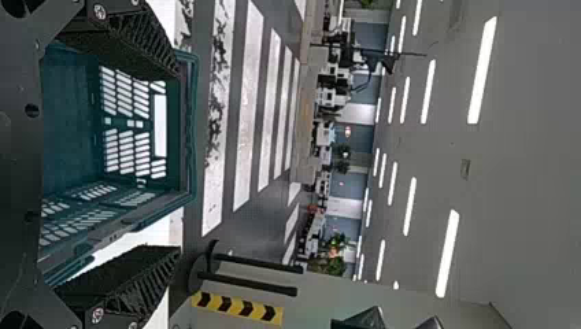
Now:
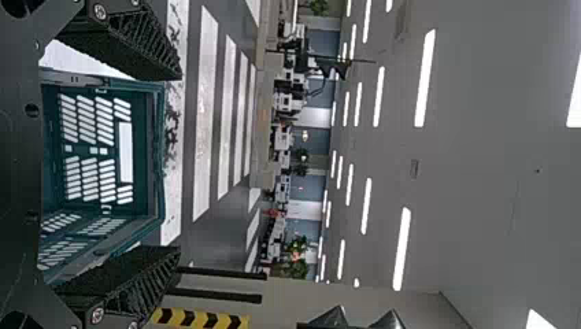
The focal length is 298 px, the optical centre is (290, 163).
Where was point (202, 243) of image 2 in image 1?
[241, 233]
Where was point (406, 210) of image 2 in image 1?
[454, 214]
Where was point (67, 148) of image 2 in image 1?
[107, 121]
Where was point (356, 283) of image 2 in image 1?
[396, 285]
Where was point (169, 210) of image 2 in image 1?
[210, 199]
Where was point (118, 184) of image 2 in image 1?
[152, 158]
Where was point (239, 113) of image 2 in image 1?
[281, 107]
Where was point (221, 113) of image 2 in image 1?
[264, 107]
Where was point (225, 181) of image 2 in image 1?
[266, 174]
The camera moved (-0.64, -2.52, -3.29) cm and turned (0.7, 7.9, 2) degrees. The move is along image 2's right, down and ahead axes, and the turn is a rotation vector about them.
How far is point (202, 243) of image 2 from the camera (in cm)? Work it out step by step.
Match in image 1: (241, 233)
Lens distortion: small
With the camera's turn undone = (241, 233) rotated by (-0.7, -7.9, -2) degrees = (200, 242)
Shift in x = 200 - 202 = -2 px, too small to triangulate
Depth by eye ~ 360.7 cm
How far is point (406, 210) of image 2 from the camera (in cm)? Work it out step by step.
Match in image 1: (454, 214)
Lens distortion: small
With the camera's turn undone = (454, 214) rotated by (-0.7, -7.9, -2) degrees = (406, 210)
Shift in x = 406 - 406 = 0 px, too small to triangulate
Depth by eye ~ 421.3 cm
